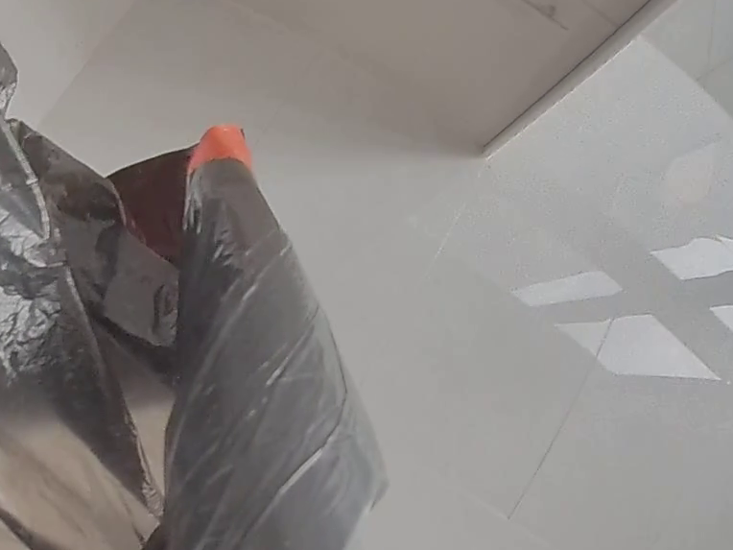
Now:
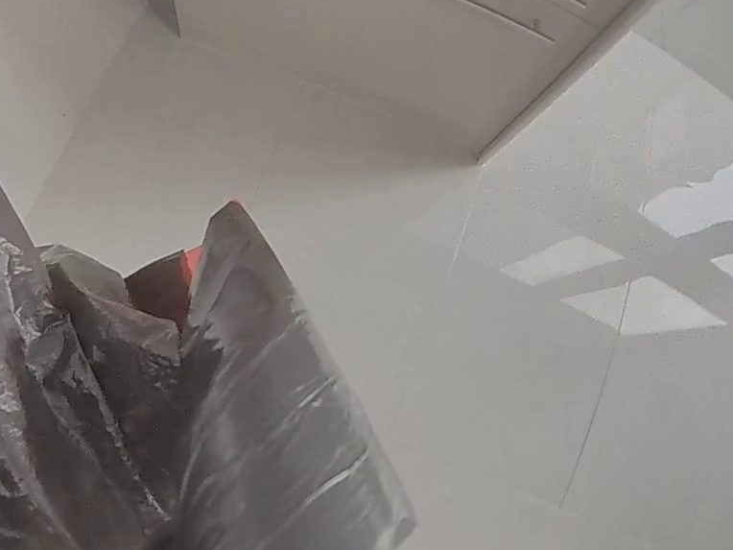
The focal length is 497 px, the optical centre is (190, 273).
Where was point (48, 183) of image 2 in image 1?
[52, 111]
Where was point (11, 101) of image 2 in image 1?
[23, 21]
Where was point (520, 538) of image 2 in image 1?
[464, 542]
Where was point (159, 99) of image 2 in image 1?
[174, 45]
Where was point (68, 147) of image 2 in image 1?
[77, 79]
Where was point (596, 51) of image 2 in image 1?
[611, 49]
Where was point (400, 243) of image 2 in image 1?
[390, 221]
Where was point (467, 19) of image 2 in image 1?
[484, 0]
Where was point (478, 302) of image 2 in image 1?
[459, 295]
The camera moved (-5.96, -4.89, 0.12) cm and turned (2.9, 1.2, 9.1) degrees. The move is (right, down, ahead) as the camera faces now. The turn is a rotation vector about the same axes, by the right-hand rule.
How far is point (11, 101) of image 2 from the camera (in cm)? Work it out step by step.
Match in image 1: (23, 21)
Lens distortion: too large to triangulate
Depth ≈ 76.0 cm
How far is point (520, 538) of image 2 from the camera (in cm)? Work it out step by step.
Match in image 1: (464, 542)
Lens distortion: too large to triangulate
Depth ≈ 76.3 cm
